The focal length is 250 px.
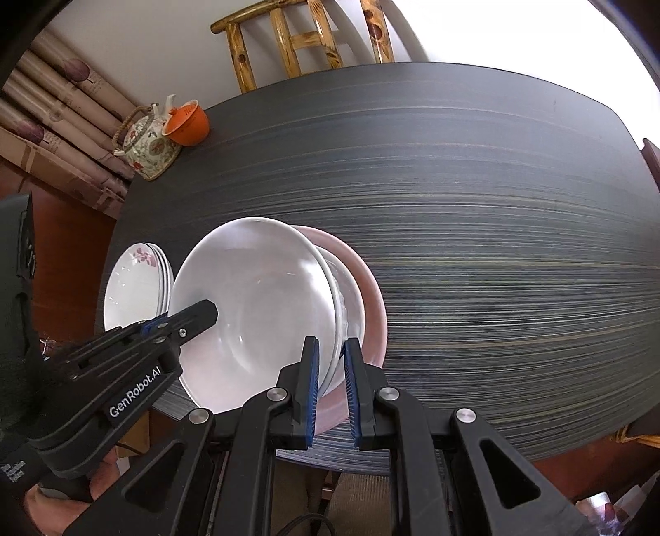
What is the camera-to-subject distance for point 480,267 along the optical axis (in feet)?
0.688

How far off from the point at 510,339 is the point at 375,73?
1.399 feet

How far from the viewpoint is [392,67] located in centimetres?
30.8

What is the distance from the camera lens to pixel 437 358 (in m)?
0.203

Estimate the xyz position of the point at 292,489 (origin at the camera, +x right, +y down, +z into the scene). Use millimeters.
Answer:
(-46, 261, 238)

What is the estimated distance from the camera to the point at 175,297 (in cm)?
14.2

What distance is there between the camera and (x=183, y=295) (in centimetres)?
14.4

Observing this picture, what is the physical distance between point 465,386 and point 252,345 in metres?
0.181

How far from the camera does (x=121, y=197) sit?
0.636 m

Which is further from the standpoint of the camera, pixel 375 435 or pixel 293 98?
pixel 293 98

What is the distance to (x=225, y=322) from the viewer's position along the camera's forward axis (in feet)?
0.522

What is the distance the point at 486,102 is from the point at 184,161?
0.517 meters

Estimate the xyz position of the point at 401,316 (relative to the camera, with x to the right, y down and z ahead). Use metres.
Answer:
(0.064, 0.032, 0.221)

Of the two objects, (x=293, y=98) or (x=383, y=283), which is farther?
(x=293, y=98)

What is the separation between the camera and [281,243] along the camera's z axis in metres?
0.138

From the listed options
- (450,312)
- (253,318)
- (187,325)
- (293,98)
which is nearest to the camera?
(187,325)

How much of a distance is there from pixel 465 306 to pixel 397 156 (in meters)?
0.180

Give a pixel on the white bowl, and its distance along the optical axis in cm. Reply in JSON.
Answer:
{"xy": [251, 313], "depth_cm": 16.0}
